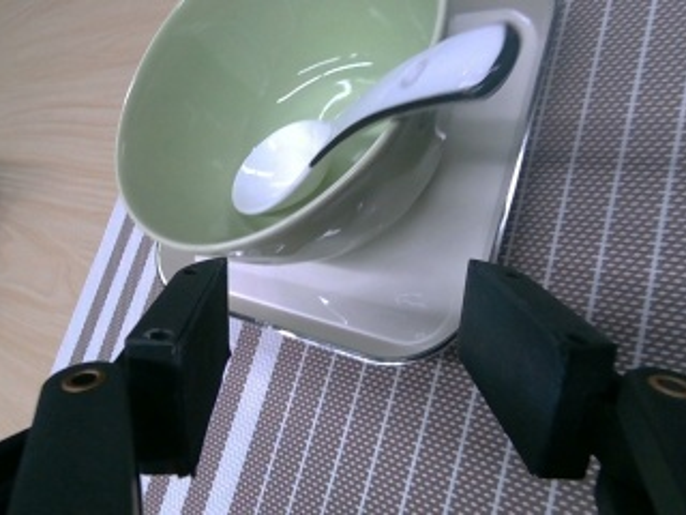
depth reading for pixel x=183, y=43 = 17.5 cm
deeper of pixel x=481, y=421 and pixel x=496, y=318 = pixel x=481, y=421
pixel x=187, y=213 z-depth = 16.3 cm
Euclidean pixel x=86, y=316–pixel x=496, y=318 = 23.8 cm
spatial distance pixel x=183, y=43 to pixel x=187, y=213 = 6.9 cm
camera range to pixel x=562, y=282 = 14.7 cm
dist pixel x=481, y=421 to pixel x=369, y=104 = 9.8 cm
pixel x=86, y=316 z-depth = 25.1 cm
